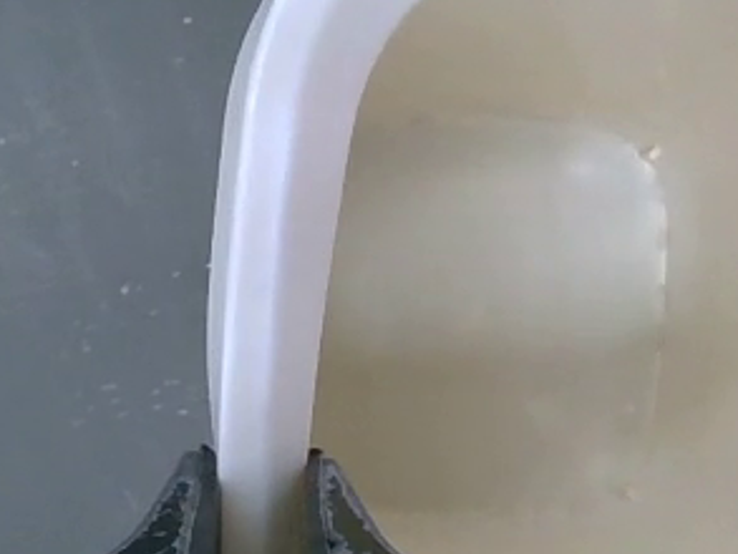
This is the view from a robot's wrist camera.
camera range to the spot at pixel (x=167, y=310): 40.5 cm.
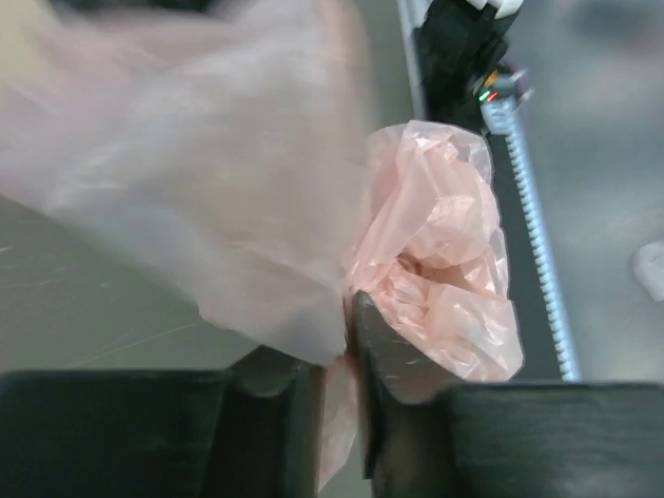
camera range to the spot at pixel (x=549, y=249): 48.3 cm.
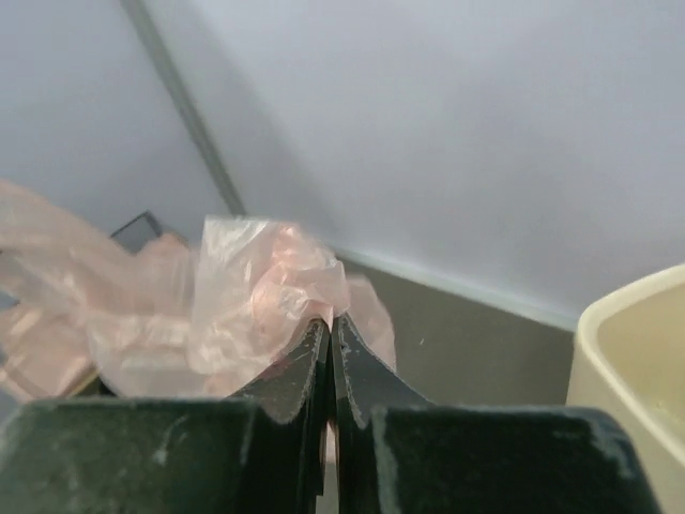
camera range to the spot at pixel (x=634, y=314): 40.9 cm.
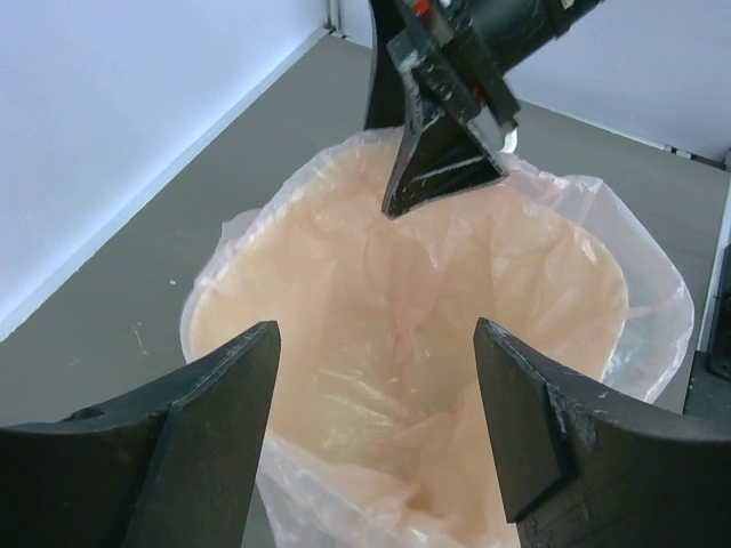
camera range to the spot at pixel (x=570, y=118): 71.1 cm.
